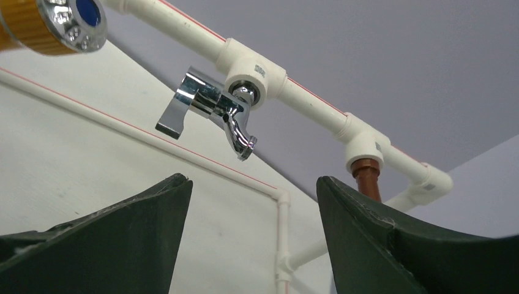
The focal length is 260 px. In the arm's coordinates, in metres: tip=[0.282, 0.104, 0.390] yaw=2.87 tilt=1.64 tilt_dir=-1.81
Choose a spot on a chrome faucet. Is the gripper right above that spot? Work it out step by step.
Chrome faucet: at (201, 96)
Where the gripper would land: below the picture
Gap right in the picture ≈ -0.039 m
Gap up in the picture ≈ 0.058 m
Picture right, in the arm's axes = (cos(yaw), sin(yaw)) = (cos(2.87), sin(2.87)) = (-0.963, 0.268)
Picture up, in the arm's axes = (-sin(yaw), cos(yaw)) = (-0.268, -0.963)
Move = gap right × picture right + gap up × picture up = -0.039 × (-0.963, 0.268) + 0.058 × (-0.268, -0.963) = (0.022, -0.066) m
Target = tip + move = (0.282, 0.104) + (0.022, -0.066) = (0.304, 0.038) m
Length of the move = √(0.022² + (-0.066)²) = 0.070 m
Lined up (within 0.02 m)? 0.070 ≥ 0.02, so no
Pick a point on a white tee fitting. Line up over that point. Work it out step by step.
White tee fitting: at (240, 64)
Where the gripper would land: below the picture
Gap right in the picture ≈ -0.015 m
Gap up in the picture ≈ 0.113 m
Picture right, in the arm's axes = (cos(yaw), sin(yaw)) = (cos(2.87), sin(2.87)) = (-0.963, 0.268)
Picture up, in the arm's axes = (-sin(yaw), cos(yaw)) = (-0.268, -0.963)
Move = gap right × picture right + gap up × picture up = -0.015 × (-0.963, 0.268) + 0.113 × (-0.268, -0.963) = (-0.016, -0.113) m
Target = tip + move = (0.282, 0.104) + (-0.016, -0.113) = (0.266, -0.009) m
Length of the move = √((-0.016)² + (-0.113)²) = 0.114 m
Already lined up (within 0.02 m)? 0.114 ≥ 0.02, so no
